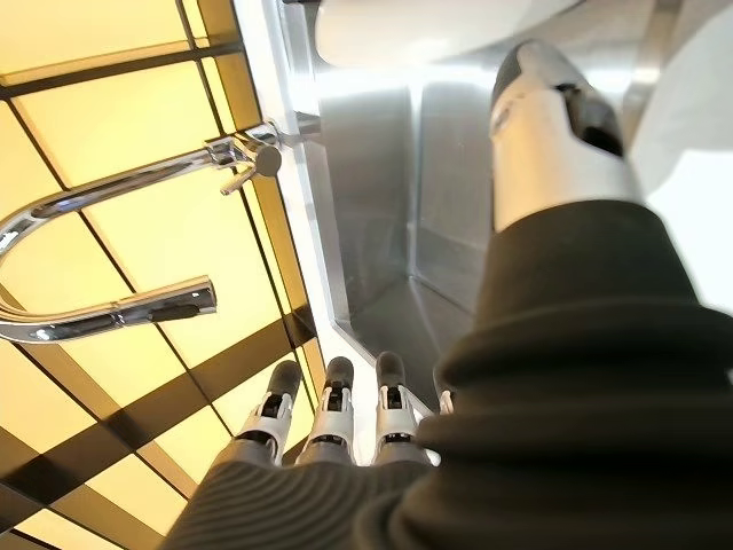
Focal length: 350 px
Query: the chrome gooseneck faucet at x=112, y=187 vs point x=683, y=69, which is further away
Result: the chrome gooseneck faucet at x=112, y=187
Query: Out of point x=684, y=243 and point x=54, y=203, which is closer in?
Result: point x=684, y=243
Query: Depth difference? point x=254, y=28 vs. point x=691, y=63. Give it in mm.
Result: 276 millimeters
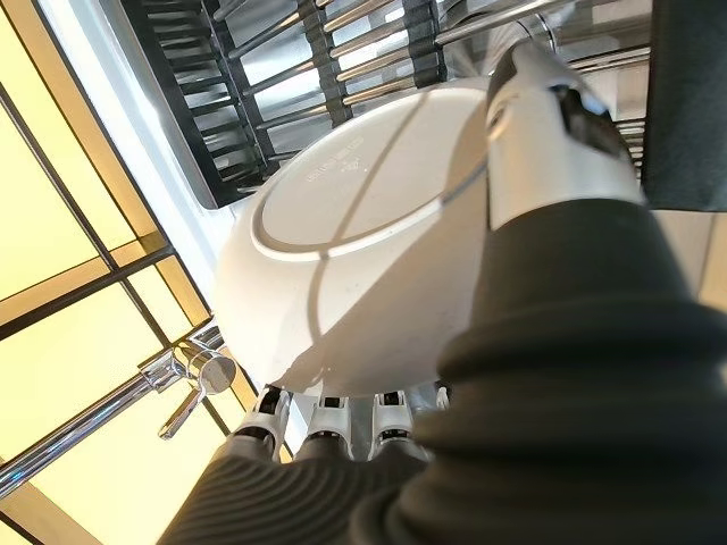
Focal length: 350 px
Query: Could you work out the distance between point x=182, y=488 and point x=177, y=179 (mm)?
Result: 427 millimeters
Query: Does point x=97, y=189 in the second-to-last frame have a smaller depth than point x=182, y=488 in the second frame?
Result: yep
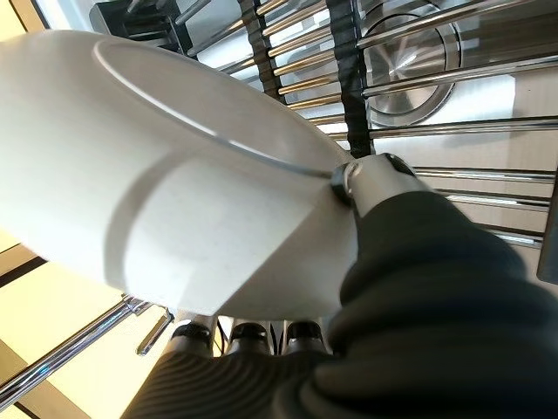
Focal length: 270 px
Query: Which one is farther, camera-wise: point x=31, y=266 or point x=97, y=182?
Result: point x=31, y=266
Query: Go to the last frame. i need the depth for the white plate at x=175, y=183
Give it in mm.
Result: 74 millimeters
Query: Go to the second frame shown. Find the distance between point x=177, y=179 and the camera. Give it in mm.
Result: 354 millimeters
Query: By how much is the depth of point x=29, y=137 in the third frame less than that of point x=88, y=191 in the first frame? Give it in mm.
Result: 307 millimeters
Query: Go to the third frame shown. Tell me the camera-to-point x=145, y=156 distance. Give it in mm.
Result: 73 millimeters
